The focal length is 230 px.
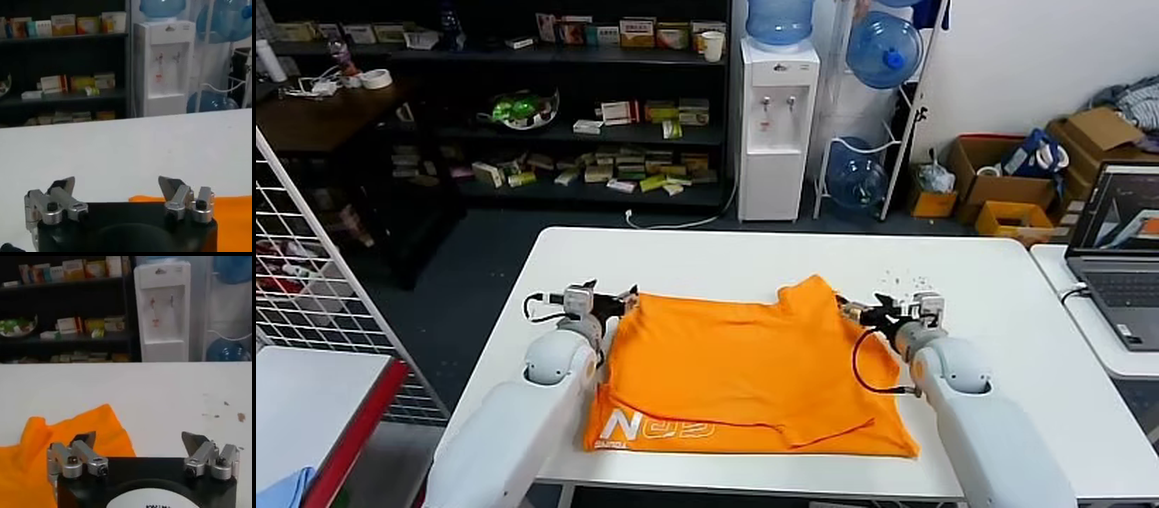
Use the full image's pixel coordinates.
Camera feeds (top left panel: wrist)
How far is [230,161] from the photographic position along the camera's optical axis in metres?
0.327

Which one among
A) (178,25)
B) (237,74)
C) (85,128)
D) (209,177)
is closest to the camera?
(209,177)

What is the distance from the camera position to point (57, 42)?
4.967 feet

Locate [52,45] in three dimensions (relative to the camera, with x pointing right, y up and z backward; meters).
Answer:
(-0.511, 0.555, -1.521)

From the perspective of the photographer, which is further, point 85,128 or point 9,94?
point 9,94

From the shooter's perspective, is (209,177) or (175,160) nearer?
(209,177)

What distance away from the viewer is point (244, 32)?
4.301 feet

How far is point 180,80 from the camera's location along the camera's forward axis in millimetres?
1451

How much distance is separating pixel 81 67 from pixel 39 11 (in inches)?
17.51

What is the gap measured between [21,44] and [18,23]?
14.1cm

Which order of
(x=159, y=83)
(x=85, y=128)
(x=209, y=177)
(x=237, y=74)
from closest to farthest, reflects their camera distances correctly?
(x=209, y=177), (x=85, y=128), (x=159, y=83), (x=237, y=74)

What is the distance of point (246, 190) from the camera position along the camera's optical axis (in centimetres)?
27.7

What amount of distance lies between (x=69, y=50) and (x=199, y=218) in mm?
1580

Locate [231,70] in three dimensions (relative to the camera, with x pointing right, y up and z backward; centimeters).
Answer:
(79.8, 42.3, -176.7)

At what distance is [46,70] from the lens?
62.63 inches

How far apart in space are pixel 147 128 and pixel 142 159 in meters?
0.093

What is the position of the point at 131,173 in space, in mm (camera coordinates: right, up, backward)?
(6, -64, -306)

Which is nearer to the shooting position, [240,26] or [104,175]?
[104,175]

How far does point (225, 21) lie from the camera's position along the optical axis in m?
1.302

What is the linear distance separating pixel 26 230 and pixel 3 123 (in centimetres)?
172.4

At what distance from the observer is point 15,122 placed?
1.729 m

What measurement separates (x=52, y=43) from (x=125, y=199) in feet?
4.912

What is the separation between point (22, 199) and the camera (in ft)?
0.869
